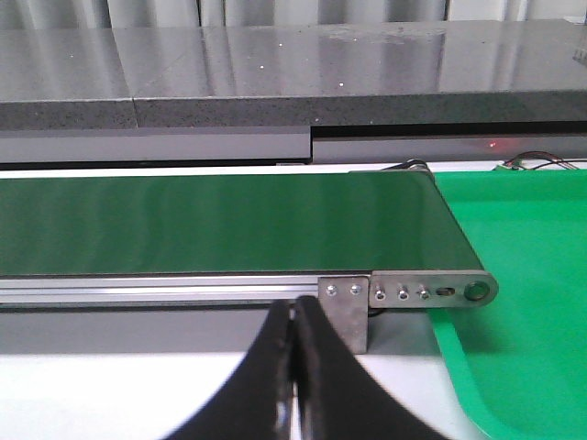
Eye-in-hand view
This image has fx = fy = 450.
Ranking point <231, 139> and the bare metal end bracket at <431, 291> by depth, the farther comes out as point <231, 139>.
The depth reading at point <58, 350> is 33.7 cm.
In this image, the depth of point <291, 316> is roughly 10.1 cm.
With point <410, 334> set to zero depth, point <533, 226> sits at 11.5 cm.
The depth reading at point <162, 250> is 32.2 cm.
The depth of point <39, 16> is 114.5 cm.
